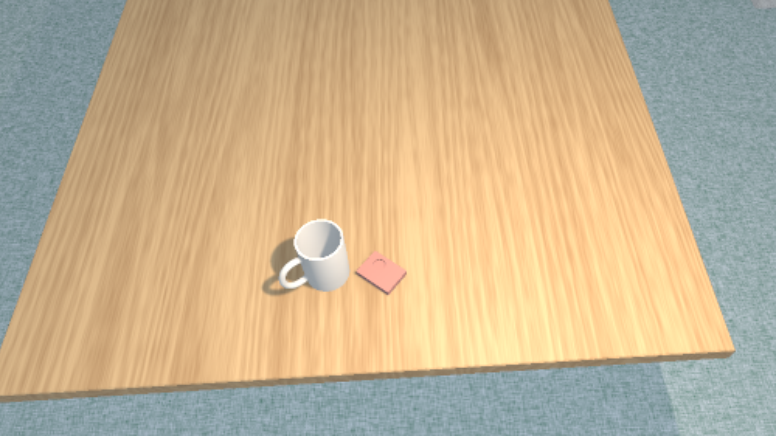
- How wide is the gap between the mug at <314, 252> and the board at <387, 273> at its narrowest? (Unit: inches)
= 0.4
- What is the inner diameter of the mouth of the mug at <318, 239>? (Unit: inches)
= 2.6
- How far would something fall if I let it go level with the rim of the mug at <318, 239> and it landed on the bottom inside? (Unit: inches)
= 3.6
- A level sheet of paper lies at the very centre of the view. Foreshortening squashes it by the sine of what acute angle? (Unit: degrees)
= 55
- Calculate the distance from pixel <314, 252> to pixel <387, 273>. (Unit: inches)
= 4.8
